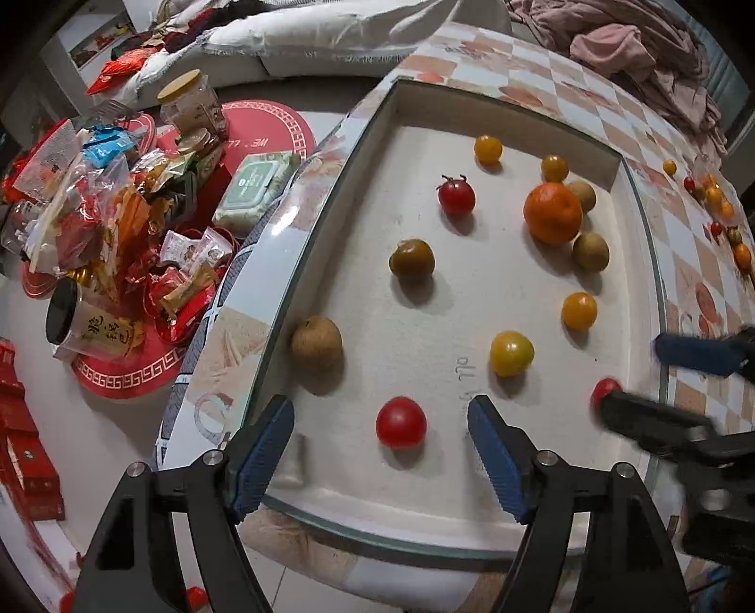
**Question:** With the gripper camera view in mind, would the red tomato at x=400, y=422 be wider than 2 inches?
1. No 2. Yes
**Answer:** 1

**Question:** Where the white tray at x=472, y=292 currently is, that's where the red tomato at x=400, y=422 should go; what's the move in the camera's left/right, up/down and forward/back directions?
1. right: 1.6 inches, down: 2.3 inches, forward: 1.4 inches 2. left: 1.6 inches, down: 2.3 inches, forward: 1.4 inches 3. right: 1.6 inches, up: 2.3 inches, forward: 1.4 inches 4. left: 1.6 inches, up: 2.3 inches, forward: 1.4 inches
**Answer:** 3

